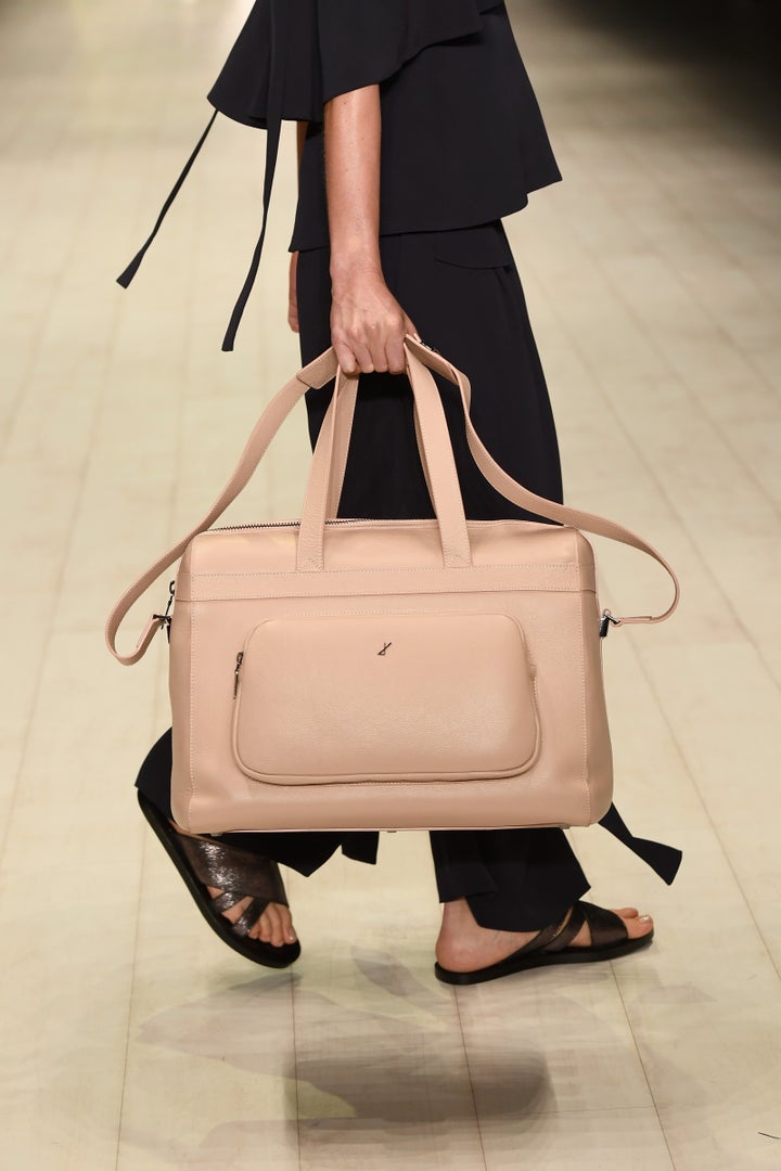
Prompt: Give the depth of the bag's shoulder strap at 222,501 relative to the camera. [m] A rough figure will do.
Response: 2.38 m

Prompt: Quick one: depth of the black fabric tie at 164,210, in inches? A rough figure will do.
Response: 100 in

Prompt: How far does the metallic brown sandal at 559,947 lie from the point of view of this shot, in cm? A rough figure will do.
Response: 270 cm

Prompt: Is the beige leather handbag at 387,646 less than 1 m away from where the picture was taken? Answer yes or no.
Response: No

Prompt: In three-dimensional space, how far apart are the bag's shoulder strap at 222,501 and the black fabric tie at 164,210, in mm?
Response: 366 mm

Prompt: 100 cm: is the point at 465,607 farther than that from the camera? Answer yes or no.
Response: Yes

